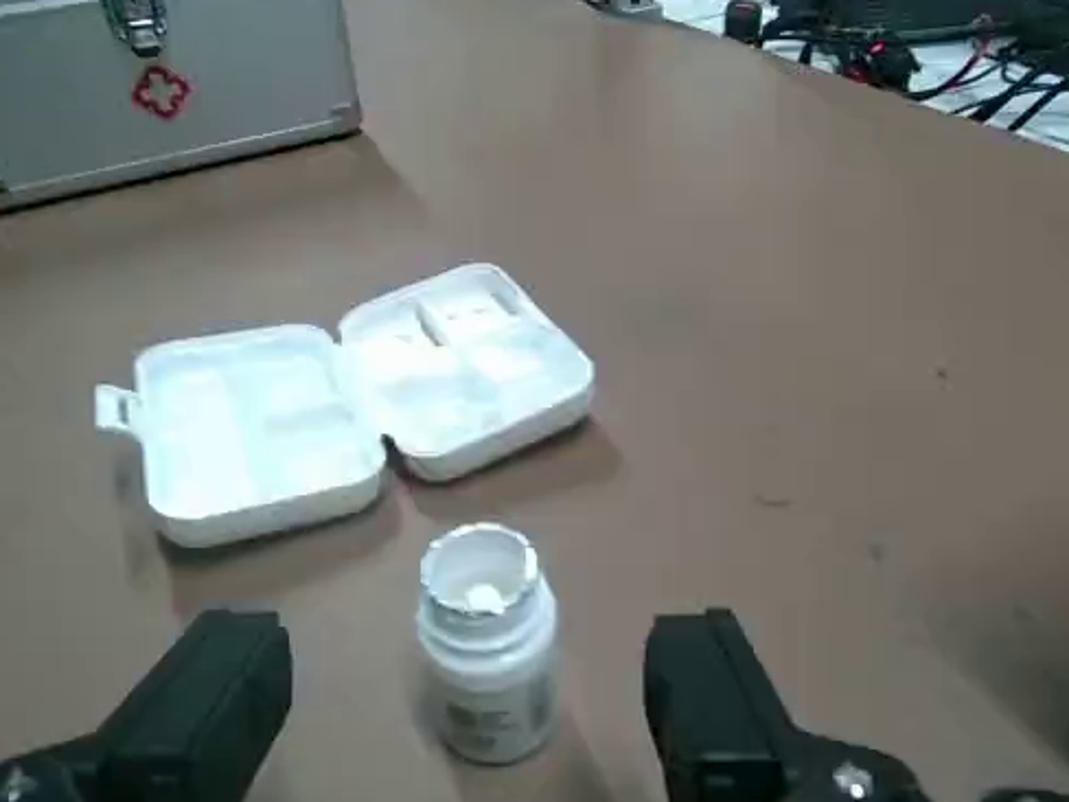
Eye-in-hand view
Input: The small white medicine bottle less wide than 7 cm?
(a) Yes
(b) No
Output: a
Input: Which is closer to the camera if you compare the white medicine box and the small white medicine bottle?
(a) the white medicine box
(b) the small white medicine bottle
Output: b
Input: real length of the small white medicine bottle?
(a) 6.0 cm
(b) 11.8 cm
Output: a
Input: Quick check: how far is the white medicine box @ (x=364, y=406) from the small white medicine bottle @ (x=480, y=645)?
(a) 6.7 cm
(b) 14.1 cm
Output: b
